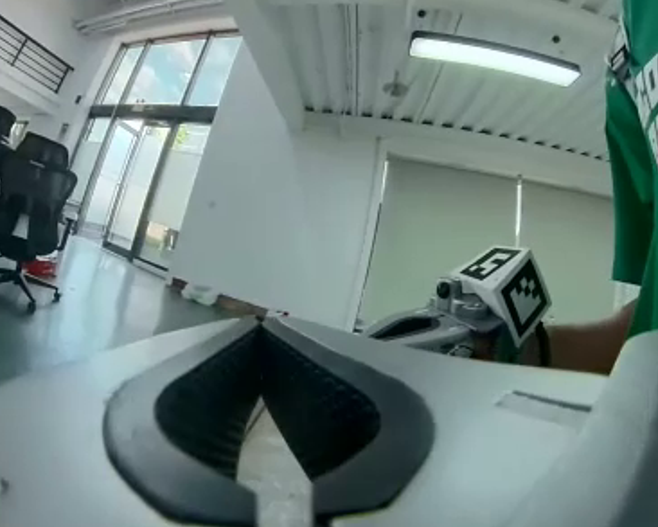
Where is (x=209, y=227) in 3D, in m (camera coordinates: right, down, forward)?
(-1.504, -0.415, 3.217)

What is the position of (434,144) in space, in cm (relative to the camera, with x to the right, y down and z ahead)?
(132.1, -134.6, 307.8)

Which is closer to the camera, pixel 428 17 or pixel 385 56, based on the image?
pixel 428 17

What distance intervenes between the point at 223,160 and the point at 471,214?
3197 millimetres

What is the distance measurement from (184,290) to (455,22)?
12.262 feet

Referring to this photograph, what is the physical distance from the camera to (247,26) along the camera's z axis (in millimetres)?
1378

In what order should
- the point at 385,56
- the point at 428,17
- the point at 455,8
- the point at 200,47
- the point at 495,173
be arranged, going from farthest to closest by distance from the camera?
the point at 200,47
the point at 495,173
the point at 385,56
the point at 428,17
the point at 455,8

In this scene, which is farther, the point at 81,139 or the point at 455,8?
the point at 81,139

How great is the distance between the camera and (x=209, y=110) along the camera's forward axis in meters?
3.45

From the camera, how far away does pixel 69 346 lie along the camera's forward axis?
1.14 metres

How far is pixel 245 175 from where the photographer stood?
3.19 m

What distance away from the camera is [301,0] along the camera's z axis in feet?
3.89

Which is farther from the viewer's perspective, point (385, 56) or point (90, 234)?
point (90, 234)

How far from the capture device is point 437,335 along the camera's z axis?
9.69 inches

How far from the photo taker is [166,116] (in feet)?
11.46

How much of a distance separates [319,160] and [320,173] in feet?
0.54

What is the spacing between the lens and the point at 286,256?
10.385 feet

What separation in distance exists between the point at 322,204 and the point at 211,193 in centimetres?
147.2

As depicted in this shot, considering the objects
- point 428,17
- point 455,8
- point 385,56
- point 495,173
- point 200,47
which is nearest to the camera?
point 455,8

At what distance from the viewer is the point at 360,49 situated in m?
1.83

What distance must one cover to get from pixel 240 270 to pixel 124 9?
567.5 centimetres

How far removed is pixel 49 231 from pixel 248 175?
2.37 meters

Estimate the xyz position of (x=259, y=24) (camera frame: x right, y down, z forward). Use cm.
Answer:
(-40.1, -163.7, 136.3)
